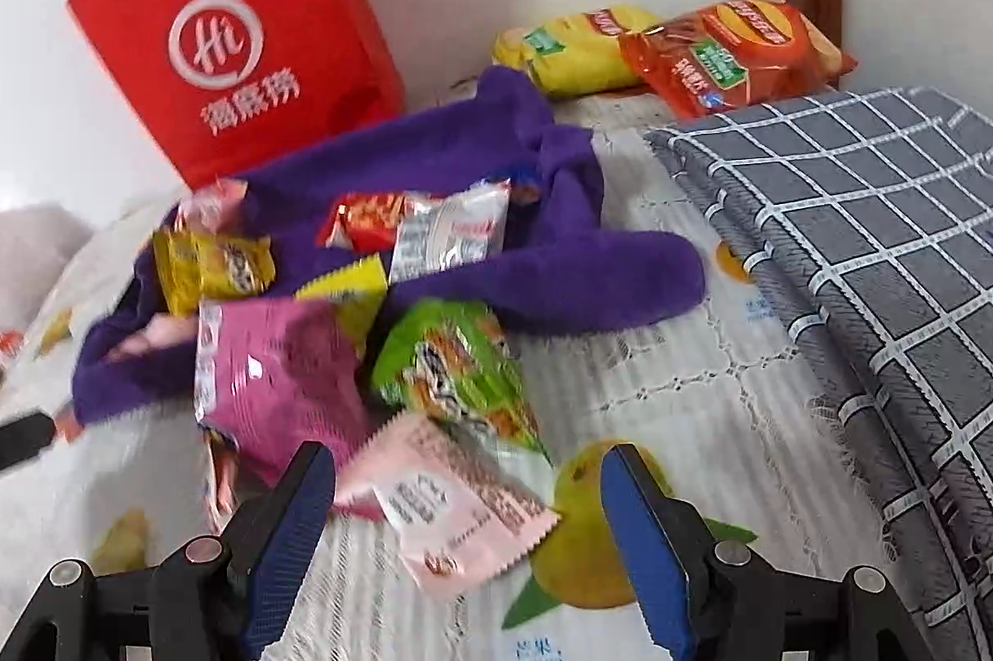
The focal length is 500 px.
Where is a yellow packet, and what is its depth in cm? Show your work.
Position in the image: (356, 287)
Opposite edges: (335, 317), (383, 266)
Apparent span = √((383 − 335)² + (317 − 266)²) = 70 px
Real span ≈ 3.1 cm
Distance from the camera = focal length × real span / apparent span = 500 × 3.1 / 70 = 22.1 cm
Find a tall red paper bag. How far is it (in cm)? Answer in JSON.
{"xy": [238, 33], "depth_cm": 32.7}
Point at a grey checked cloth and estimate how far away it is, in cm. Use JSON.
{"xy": [877, 217], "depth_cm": 17.9}
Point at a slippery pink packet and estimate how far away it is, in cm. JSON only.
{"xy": [465, 523], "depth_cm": 16.3}
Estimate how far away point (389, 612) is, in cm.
15.7
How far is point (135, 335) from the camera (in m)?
0.278
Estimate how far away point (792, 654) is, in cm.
10.6
